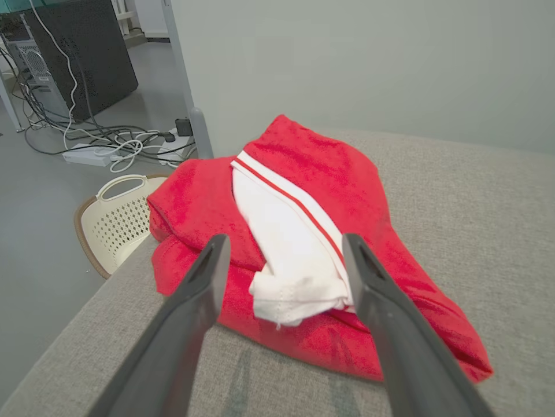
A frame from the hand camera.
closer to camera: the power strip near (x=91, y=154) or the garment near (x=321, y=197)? garment
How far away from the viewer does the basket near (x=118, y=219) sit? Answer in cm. 67.9
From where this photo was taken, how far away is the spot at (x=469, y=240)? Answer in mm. 197
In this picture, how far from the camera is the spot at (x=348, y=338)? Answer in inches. 5.3
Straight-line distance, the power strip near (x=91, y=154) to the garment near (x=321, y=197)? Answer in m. 1.176
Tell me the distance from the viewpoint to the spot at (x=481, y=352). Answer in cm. 11.4
